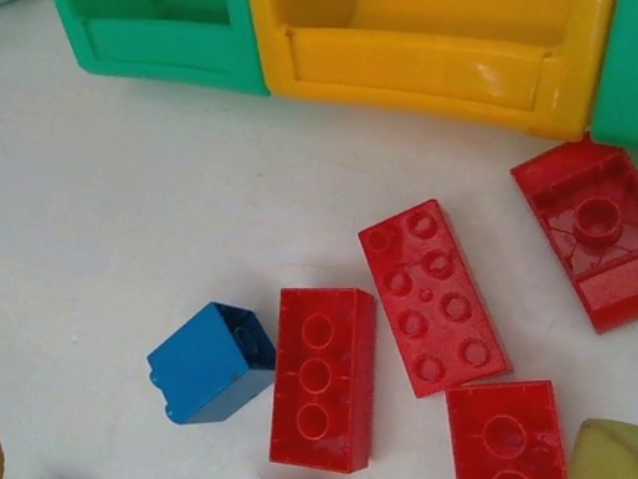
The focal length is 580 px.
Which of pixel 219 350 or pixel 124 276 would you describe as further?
pixel 124 276

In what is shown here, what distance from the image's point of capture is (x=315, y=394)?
21.1 centimetres

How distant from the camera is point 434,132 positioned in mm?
238

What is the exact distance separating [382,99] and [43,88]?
24.5 cm

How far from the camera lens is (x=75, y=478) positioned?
0.893 feet

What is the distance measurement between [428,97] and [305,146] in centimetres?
7.3

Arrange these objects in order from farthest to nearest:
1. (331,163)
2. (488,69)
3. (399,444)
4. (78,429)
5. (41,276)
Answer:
(41,276) → (78,429) → (331,163) → (399,444) → (488,69)

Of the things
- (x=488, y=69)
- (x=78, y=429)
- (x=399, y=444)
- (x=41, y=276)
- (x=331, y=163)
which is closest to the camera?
(x=488, y=69)

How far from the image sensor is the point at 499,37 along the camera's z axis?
0.23 metres

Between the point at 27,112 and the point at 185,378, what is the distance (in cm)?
23.2

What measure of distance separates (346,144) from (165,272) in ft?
0.35

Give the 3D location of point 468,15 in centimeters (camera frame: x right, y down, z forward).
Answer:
(6.1, -9.2, 24.0)

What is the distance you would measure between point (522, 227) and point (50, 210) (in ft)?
0.83

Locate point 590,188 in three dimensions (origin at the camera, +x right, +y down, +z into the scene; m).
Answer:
(0.086, -0.016, 0.190)

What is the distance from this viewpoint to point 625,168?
0.608 ft

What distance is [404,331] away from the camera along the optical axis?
0.21 metres

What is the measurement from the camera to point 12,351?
31.0 centimetres

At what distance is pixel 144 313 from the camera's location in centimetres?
27.8

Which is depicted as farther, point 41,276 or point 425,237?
point 41,276

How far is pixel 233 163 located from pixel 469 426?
0.523ft

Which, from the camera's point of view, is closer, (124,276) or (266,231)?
(266,231)

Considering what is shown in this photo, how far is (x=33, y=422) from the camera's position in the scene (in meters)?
0.29

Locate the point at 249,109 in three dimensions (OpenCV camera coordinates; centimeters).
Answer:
(-3.4, -6.3, 28.0)
